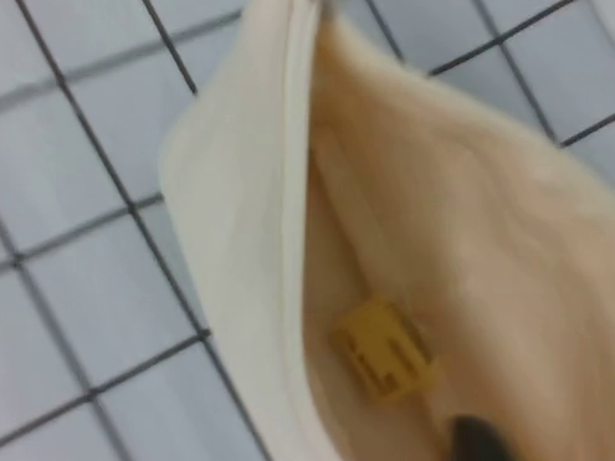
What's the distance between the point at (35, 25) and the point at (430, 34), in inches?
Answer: Around 6.4 inches.
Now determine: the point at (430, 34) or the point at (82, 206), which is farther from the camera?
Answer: The point at (430, 34) is the more distant one.
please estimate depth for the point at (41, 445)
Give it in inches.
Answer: That's 9.6 inches.
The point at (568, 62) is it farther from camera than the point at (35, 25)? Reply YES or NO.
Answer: YES.
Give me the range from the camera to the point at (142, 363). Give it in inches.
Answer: Its depth is about 10.3 inches.
